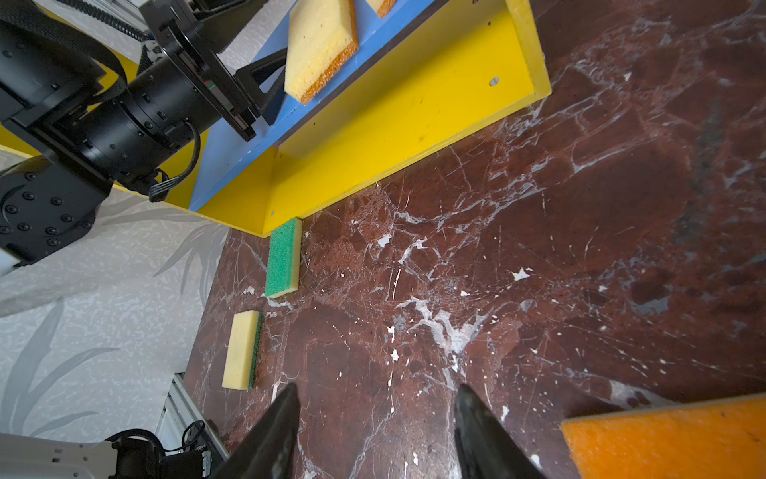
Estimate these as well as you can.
Compared with the orange-backed sponge at pixel x=636, y=443, the pale sponge at pixel x=323, y=42 sits to the left in the photo.
In image terms, the vertical direction the orange-backed sponge at pixel x=636, y=443 must move to reach the pale sponge at pixel x=323, y=42 is up.
